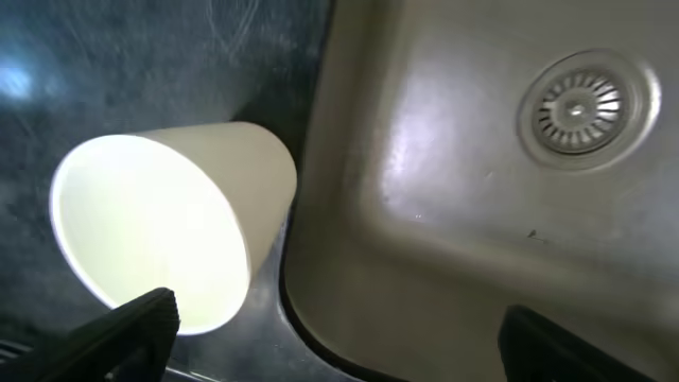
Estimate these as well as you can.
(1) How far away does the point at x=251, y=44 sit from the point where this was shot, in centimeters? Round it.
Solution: 17 cm
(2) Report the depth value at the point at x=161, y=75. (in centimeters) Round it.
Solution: 18 cm
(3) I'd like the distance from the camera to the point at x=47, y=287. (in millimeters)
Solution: 259 mm
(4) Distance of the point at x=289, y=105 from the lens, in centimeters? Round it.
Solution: 18 cm
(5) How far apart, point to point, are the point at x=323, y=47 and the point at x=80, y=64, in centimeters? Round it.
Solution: 13 cm
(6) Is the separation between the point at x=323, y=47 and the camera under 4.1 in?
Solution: no
